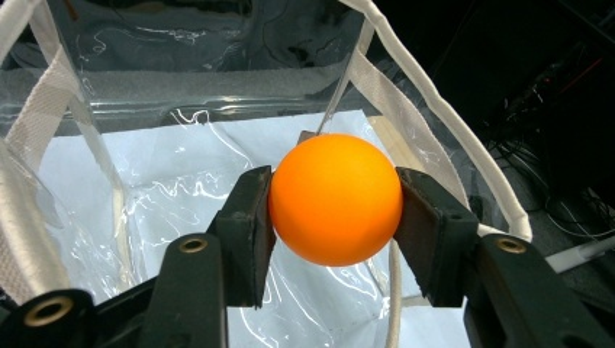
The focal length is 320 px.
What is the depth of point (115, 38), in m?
0.217
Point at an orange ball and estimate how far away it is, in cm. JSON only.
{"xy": [335, 203], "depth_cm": 8.1}
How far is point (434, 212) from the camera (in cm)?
7.3
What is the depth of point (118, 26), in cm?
21.2
